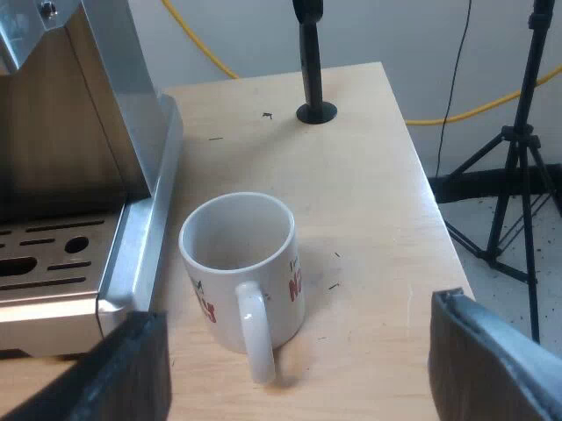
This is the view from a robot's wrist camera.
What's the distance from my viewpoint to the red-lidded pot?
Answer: Red-lidded pot not visible
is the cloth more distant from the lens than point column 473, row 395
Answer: Not visible
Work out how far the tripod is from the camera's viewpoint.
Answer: 115.9 cm
